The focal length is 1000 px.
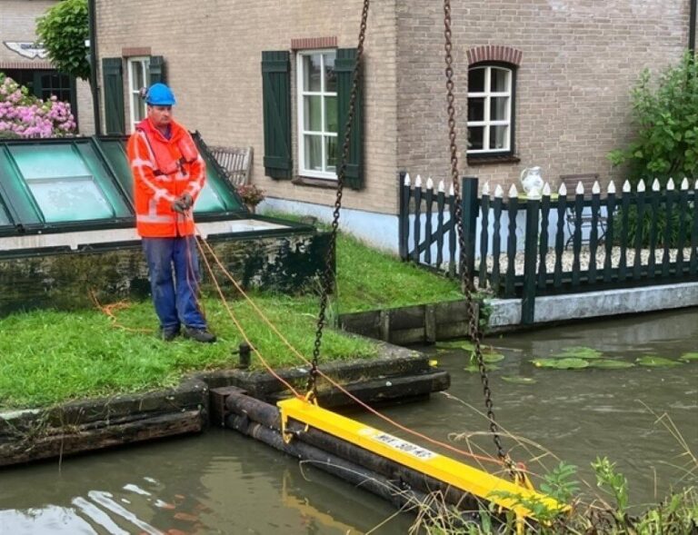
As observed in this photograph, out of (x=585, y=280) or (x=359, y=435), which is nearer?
(x=359, y=435)

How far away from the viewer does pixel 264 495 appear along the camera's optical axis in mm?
5906

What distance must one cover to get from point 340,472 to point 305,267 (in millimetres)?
3471

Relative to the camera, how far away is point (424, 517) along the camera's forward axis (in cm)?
533

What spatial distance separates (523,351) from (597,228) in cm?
198

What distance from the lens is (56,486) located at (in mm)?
6051

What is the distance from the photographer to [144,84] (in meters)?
17.5

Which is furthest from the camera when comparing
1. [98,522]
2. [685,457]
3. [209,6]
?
[209,6]

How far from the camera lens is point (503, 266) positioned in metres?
10.8

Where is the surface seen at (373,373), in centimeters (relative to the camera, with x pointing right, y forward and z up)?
(18, 751, -80)

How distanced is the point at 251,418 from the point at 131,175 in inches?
149

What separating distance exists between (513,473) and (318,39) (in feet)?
29.1

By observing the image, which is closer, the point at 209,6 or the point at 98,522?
the point at 98,522

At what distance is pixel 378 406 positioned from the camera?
297 inches

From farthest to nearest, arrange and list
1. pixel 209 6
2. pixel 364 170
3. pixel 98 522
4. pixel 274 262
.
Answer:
pixel 209 6 > pixel 364 170 > pixel 274 262 > pixel 98 522

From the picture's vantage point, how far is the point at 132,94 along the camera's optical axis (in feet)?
58.1

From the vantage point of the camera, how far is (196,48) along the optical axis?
1559cm

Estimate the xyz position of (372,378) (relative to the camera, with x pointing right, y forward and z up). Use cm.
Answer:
(17, 752, -83)

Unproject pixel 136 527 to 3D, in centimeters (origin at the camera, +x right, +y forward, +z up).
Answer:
(-116, 545, -142)

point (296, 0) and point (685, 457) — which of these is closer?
point (685, 457)

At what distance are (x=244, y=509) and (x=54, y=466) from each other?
1425 mm

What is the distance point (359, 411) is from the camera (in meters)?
7.46

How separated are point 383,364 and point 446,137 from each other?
507 centimetres
